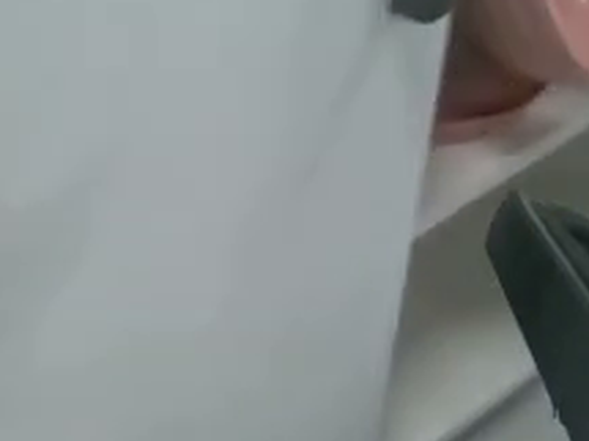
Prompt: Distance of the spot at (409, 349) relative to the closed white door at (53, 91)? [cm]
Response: 63.5 cm.

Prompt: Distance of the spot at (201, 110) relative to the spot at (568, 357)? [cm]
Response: 22.3 cm.

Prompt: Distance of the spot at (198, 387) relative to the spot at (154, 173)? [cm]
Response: 14.8 cm.

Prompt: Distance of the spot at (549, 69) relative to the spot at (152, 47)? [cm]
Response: 30.1 cm.

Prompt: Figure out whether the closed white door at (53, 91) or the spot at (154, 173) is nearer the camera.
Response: The closed white door at (53, 91).

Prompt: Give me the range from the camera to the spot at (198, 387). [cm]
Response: 43.5 cm.

